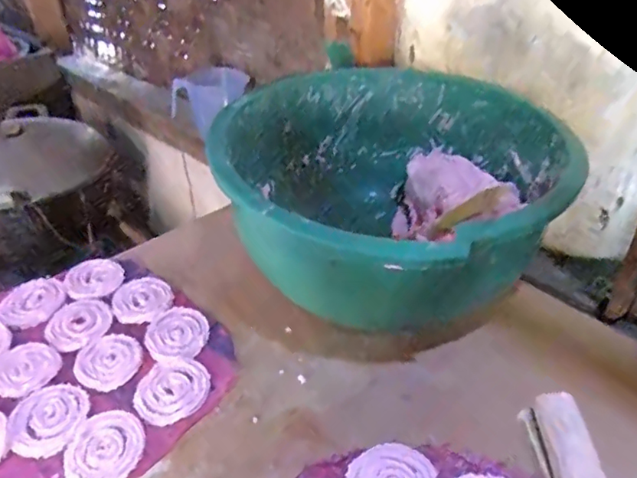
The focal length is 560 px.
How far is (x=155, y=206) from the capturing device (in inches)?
62.97

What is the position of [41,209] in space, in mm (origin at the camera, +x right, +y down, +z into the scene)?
(-684, -73, 1371)

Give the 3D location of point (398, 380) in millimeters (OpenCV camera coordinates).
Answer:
(91, 160, 628)

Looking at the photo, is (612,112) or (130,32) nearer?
(612,112)

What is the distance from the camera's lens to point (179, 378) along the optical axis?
0.60 meters

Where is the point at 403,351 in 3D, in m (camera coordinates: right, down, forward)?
(0.100, 0.131, 0.647)

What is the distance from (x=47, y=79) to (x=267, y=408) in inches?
69.63

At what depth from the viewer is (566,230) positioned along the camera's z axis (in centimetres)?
84.9

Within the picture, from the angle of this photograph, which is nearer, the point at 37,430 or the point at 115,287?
the point at 37,430

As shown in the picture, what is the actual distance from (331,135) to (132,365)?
462 mm

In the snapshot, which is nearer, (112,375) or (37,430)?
(37,430)

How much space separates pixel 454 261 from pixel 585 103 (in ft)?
1.26

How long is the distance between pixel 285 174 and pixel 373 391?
1.227ft

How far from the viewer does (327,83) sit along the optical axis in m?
0.83

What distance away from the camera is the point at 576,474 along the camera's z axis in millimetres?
303

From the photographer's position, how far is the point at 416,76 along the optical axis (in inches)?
33.35

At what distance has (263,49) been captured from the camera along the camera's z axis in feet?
4.30

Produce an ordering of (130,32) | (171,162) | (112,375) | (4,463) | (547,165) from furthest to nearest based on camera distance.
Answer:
(130,32) > (171,162) > (547,165) > (112,375) > (4,463)

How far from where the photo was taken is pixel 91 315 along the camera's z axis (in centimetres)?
67.8

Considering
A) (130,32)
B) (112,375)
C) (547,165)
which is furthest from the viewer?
(130,32)

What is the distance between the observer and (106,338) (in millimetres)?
648

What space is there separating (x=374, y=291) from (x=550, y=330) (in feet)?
0.99

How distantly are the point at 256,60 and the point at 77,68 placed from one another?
3.334 ft
